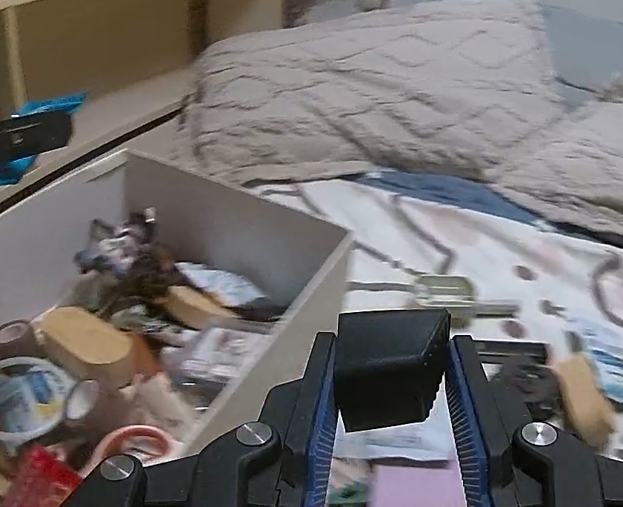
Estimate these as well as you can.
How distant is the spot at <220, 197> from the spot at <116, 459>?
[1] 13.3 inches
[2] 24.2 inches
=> [1] 13.3 inches
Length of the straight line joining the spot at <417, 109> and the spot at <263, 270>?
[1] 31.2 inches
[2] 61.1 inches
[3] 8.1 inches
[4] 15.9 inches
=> [4] 15.9 inches
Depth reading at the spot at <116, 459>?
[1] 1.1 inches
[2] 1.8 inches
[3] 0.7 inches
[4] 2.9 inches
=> [4] 2.9 inches
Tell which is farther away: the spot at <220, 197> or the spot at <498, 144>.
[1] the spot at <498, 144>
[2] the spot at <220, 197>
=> [1] the spot at <498, 144>
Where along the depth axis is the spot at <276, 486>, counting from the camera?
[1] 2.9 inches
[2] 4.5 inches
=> [1] 2.9 inches
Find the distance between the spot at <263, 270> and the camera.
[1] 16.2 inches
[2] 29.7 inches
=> [1] 16.2 inches
